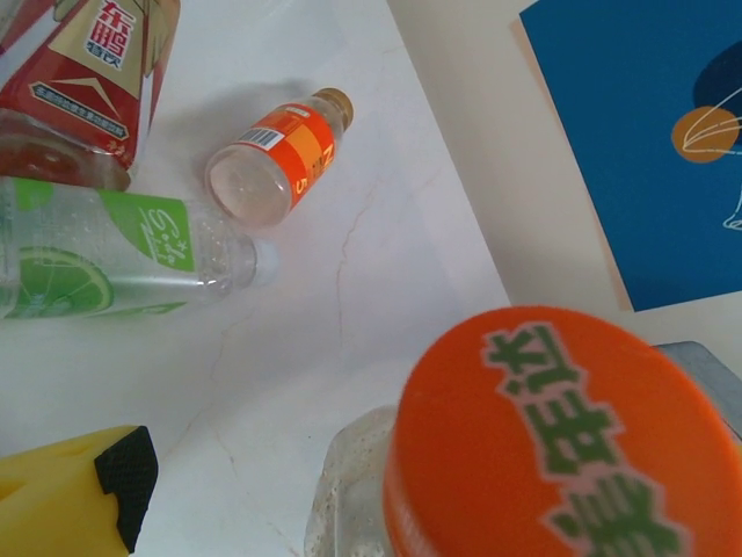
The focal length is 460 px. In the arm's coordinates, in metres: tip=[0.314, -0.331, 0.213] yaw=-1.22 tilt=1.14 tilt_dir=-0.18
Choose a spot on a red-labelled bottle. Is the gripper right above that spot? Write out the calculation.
Red-labelled bottle: pixel (94, 70)
Going straight down, the gripper lands at: (74, 477)
Gap right in the image ≈ -0.055 m, after correcting for the viewing angle (in raw pixels, the point is right of the landing spot)
Gap up in the image ≈ 0.166 m
Image right, in the arm's axes = (cos(yaw), sin(yaw)) = (cos(-1.22), sin(-1.22)) = (0.344, -0.939)
Image up, in the arm's axes = (-sin(yaw), cos(yaw)) = (0.939, 0.344)
Move = gap right · image right + gap up · image up = -0.055 · (0.344, -0.939) + 0.166 · (0.939, 0.344) = (0.137, 0.109) m
Target = tip + move = (0.314, -0.331) + (0.137, 0.109) = (0.451, -0.222) m
Distance to move = √(0.137² + 0.109²) = 0.175 m
Lined up (within 0.02 m)? 0.175 ≥ 0.02, so no
